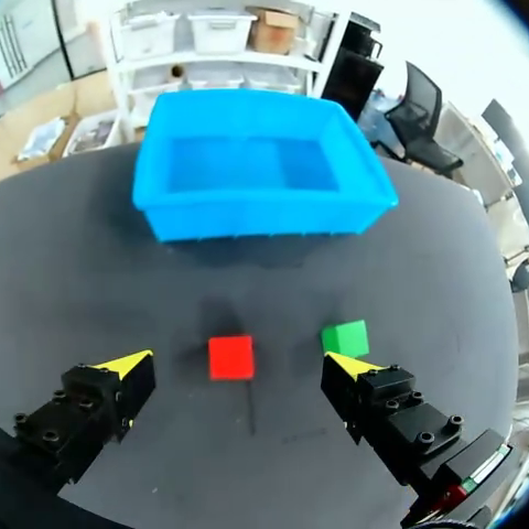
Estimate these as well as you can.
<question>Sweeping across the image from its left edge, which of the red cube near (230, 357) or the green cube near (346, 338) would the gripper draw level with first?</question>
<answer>the red cube</answer>
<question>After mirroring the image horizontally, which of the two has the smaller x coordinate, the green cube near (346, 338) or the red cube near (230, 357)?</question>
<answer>the green cube</answer>
